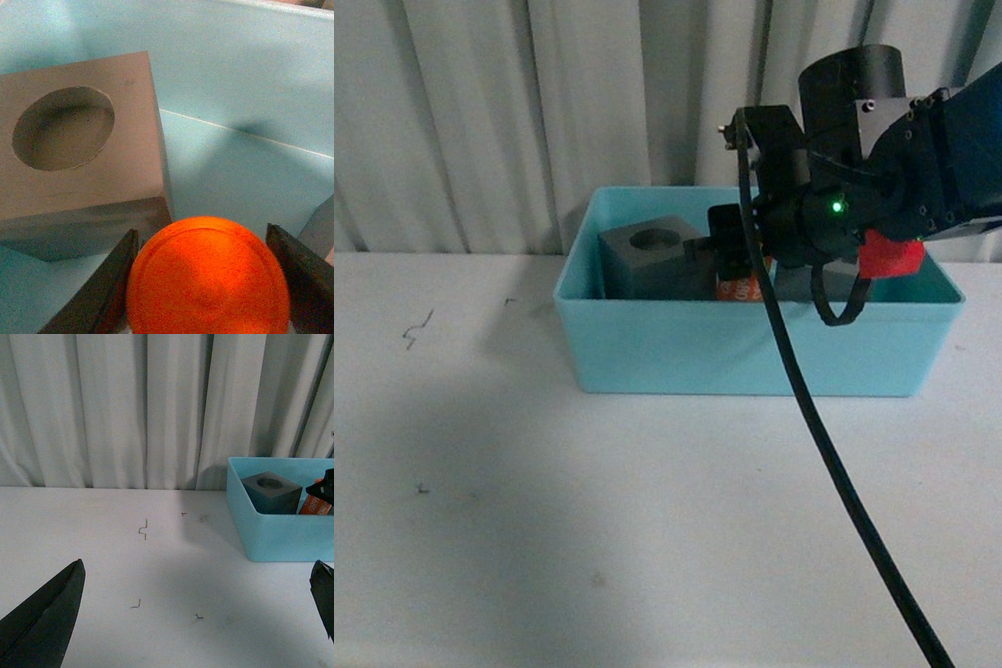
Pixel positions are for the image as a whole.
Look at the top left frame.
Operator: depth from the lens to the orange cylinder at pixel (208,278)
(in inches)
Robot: Roughly 3.1 in.
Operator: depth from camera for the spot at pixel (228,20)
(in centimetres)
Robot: Roughly 16.2 cm.
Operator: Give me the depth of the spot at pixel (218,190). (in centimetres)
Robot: Roughly 21.3 cm.
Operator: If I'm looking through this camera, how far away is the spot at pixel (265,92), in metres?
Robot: Roughly 0.193 m.
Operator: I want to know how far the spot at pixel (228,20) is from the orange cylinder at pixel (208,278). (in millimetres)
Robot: Roughly 146 mm.
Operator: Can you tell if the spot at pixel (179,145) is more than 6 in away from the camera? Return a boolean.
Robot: True
